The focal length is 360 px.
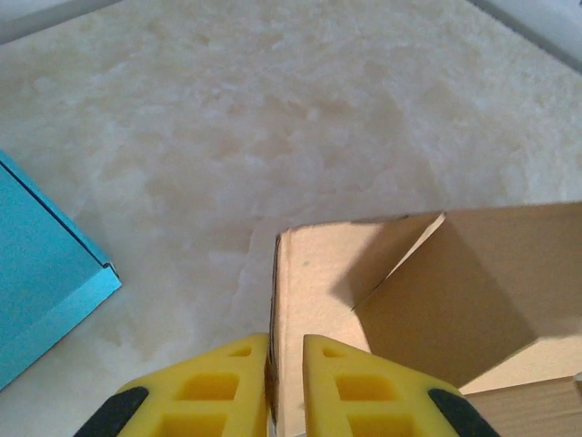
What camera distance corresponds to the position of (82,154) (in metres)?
0.256

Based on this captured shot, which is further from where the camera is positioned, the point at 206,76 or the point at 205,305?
the point at 206,76

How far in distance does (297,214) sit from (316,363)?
0.201m

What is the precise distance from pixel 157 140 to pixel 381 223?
0.216 m

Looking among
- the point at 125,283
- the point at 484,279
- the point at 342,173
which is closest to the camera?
the point at 484,279

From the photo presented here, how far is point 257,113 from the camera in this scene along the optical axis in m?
0.310

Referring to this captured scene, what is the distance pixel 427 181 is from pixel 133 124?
0.252 meters

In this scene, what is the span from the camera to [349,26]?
1.321ft

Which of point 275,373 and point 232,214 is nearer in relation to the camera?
point 275,373

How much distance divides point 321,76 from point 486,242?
286mm

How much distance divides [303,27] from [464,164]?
0.723 feet

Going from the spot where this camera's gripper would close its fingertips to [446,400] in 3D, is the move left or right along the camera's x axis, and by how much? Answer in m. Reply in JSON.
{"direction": "right", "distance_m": 0.027}

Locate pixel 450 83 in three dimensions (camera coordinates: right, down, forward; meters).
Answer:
(0.184, -0.153, 0.394)

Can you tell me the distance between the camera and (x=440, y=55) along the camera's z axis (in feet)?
1.368

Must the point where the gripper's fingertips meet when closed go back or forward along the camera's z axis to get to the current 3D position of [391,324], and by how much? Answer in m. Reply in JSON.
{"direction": "forward", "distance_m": 0.038}

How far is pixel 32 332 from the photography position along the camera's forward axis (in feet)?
0.577

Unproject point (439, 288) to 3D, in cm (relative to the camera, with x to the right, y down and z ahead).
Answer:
(4.9, 2.1, 11.4)

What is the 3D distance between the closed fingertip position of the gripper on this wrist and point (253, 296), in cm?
14.3

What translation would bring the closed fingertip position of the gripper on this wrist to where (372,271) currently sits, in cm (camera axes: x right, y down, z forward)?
(3.1, -1.6, 3.7)

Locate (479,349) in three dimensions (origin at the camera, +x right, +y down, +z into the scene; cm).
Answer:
(5.4, 3.6, 9.9)

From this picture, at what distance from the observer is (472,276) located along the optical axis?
0.342ft

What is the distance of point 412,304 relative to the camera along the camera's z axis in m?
0.123

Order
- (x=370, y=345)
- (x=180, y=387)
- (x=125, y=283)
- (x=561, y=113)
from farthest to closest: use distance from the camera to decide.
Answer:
(x=561, y=113)
(x=125, y=283)
(x=370, y=345)
(x=180, y=387)

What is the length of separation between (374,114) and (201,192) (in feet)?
0.613

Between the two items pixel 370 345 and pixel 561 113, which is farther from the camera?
pixel 561 113

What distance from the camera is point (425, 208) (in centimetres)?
30.1

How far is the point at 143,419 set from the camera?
55mm
